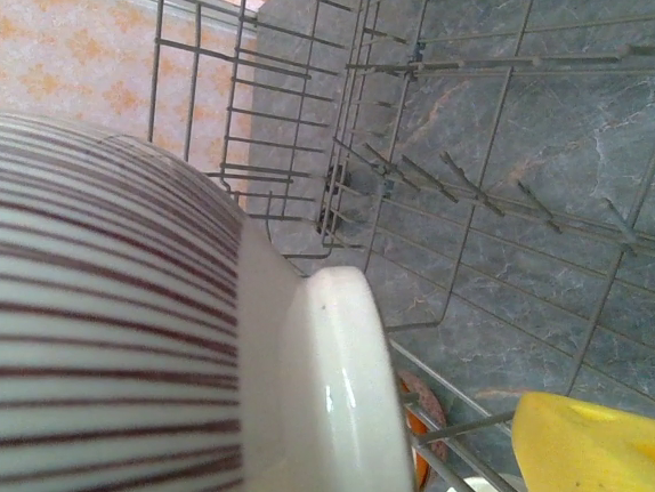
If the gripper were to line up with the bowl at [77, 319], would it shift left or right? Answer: Hmm, left.
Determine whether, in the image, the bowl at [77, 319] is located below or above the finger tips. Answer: In the image, the bowl at [77, 319] is above the finger tips.
